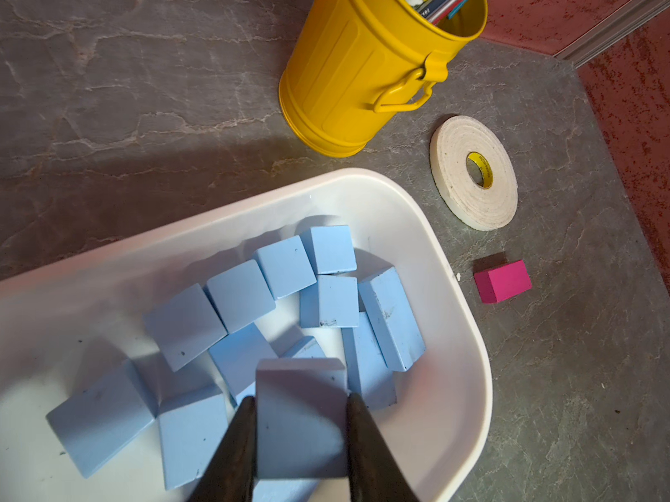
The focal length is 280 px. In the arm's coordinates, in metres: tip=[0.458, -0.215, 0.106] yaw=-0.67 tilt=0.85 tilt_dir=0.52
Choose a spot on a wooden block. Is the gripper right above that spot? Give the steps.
Wooden block: pixel (302, 393)
Spot straight below the gripper: (300, 407)
Gap right in the picture ~ -0.005 m
Gap up in the picture ~ 0.006 m
Picture right, in the arm's axes = (cos(yaw), sin(yaw)) = (cos(-0.67), sin(-0.67)) = (0.784, -0.621)
Picture up, in the arm's axes = (-sin(yaw), cos(yaw)) = (0.621, 0.784)
Move = gap right * picture right + gap up * picture up = -0.005 * (0.784, -0.621) + 0.006 * (0.621, 0.784) = (0.000, 0.008) m
Goal = tip + move = (0.458, -0.215) + (0.000, 0.008) = (0.458, -0.207) m
Length of the move = sqrt(0.000**2 + 0.008**2) = 0.008 m
Lined up (within 0.02 m)? 0.008 < 0.02, so yes
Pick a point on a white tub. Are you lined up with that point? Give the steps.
White tub: pixel (14, 346)
Spot straight below the gripper: (300, 407)
Gap right in the picture ~ -0.103 m
Gap up in the picture ~ 0.019 m
Picture right, in the arm's axes = (cos(yaw), sin(yaw)) = (cos(-0.67), sin(-0.67)) = (0.784, -0.621)
Picture up, in the arm's axes = (-sin(yaw), cos(yaw)) = (0.621, 0.784)
Move = gap right * picture right + gap up * picture up = -0.103 * (0.784, -0.621) + 0.019 * (0.621, 0.784) = (-0.069, 0.079) m
Goal = tip + move = (0.458, -0.215) + (-0.069, 0.079) = (0.389, -0.136) m
Length of the move = sqrt((-0.069)**2 + 0.079**2) = 0.105 m
Lined up (within 0.02 m)? 0.105 >= 0.02, so no
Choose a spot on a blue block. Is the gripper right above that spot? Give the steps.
Blue block: pixel (391, 316)
Spot straight below the gripper: (300, 407)
Gap right in the picture ~ 0.088 m
Gap up in the picture ~ 0.035 m
Picture right, in the arm's axes = (cos(yaw), sin(yaw)) = (cos(-0.67), sin(-0.67)) = (0.784, -0.621)
Picture up, in the arm's axes = (-sin(yaw), cos(yaw)) = (0.621, 0.784)
Move = gap right * picture right + gap up * picture up = 0.088 * (0.784, -0.621) + 0.035 * (0.621, 0.784) = (0.091, -0.027) m
Goal = tip + move = (0.458, -0.215) + (0.091, -0.027) = (0.549, -0.242) m
Length of the move = sqrt(0.091**2 + (-0.027)**2) = 0.095 m
Lined up (within 0.02 m)? 0.095 >= 0.02, so no
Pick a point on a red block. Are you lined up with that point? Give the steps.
Red block: pixel (503, 281)
Spot straight below the gripper: (300, 407)
Gap right in the picture ~ 0.242 m
Gap up in the picture ~ 0.072 m
Picture right, in the arm's axes = (cos(yaw), sin(yaw)) = (cos(-0.67), sin(-0.67)) = (0.784, -0.621)
Picture up, in the arm's axes = (-sin(yaw), cos(yaw)) = (0.621, 0.784)
Move = gap right * picture right + gap up * picture up = 0.242 * (0.784, -0.621) + 0.072 * (0.621, 0.784) = (0.234, -0.094) m
Goal = tip + move = (0.458, -0.215) + (0.234, -0.094) = (0.692, -0.309) m
Length of the move = sqrt(0.234**2 + (-0.094)**2) = 0.252 m
Lined up (within 0.02 m)? 0.252 >= 0.02, so no
